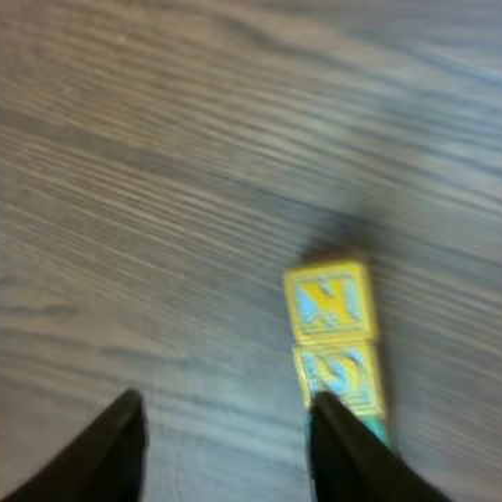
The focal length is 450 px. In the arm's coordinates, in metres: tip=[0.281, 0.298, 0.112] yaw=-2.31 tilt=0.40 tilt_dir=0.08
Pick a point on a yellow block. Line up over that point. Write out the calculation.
Yellow block: at (326, 286)
Spot straight below the gripper: (292, 305)
Gap right in the image ≈ 0.014 m
Gap up in the image ≈ 0.009 m
Image right, in the arm's axes = (cos(yaw), sin(yaw)) = (cos(-2.31), sin(-2.31)) = (-0.674, -0.739)
Image up, in the arm's axes = (-sin(yaw), cos(yaw)) = (0.739, -0.674)
Move = gap right × image right + gap up × image up = 0.014 × (-0.674, -0.739) + 0.009 × (0.739, -0.674) = (-0.003, -0.016) m
Goal = tip + move = (0.281, 0.298) + (-0.003, -0.016) = (0.278, 0.282) m
Length of the move = √((-0.003)² + (-0.016)²) = 0.016 m
Lined up to begin with (within 0.02 m)? 0.016 < 0.02, so yes
